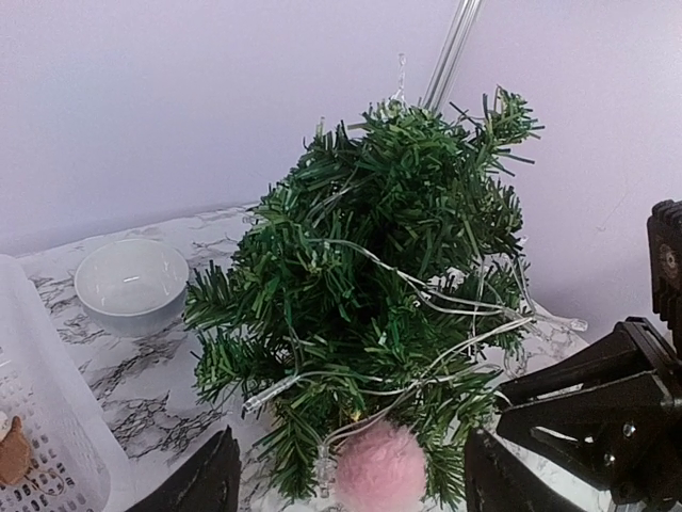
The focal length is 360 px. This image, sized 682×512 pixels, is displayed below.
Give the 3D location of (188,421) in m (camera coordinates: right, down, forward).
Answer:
(-0.141, 0.140, 0.276)

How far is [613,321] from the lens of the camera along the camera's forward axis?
571mm

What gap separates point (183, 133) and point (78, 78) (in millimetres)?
174

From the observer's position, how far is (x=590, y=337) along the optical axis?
0.610 m

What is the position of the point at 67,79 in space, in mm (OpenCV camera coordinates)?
(-326, -213, 292)

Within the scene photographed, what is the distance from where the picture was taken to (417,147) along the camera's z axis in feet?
0.479

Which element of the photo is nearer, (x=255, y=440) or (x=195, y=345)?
(x=255, y=440)

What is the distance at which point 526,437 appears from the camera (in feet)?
0.465

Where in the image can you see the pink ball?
(352, 489)

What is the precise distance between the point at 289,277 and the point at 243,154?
45.2cm

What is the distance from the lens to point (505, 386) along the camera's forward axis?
0.159m

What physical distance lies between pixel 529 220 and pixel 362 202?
62.5 centimetres

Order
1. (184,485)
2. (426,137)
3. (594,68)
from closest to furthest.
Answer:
(184,485)
(426,137)
(594,68)

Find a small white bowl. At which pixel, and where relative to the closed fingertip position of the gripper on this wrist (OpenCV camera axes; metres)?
(130, 283), offset (-0.237, -0.032, 0.249)

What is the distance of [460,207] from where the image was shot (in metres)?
0.151

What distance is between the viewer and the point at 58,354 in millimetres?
176

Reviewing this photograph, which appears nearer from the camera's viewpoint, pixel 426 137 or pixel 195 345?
pixel 426 137

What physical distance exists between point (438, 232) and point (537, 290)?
65.1cm

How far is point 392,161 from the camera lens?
15.2 cm
